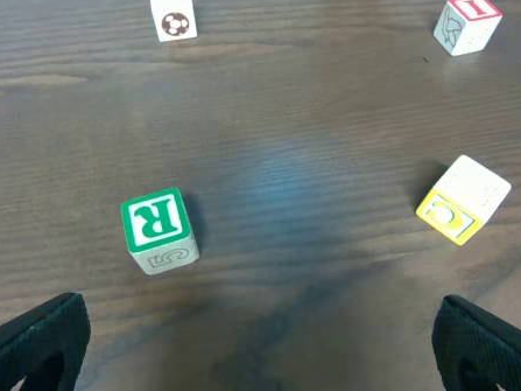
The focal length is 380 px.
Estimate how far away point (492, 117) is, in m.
0.258
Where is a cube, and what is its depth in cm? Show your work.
Position in the image: (471, 16)
Edge pixels: (443, 11), (489, 38)
Size in the image = √((489 − 443)² + (38 − 11)²) = 53 px
Physical size ≈ 4.0 cm
Distance from the camera = focal length × physical size ÷ size in the image = 380 × 4.0 ÷ 53 = 28.7 cm
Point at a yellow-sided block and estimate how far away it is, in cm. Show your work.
Position in the image: (445, 215)
Edge pixels: (425, 200), (472, 234)
Size in the image = √((472 − 425)² + (234 − 200)²) = 58 px
Physical size ≈ 2.9 cm
Distance from the camera = focal length × physical size ÷ size in the image = 380 × 2.9 ÷ 58 = 19.0 cm
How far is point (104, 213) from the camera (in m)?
0.220
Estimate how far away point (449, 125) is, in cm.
25.4
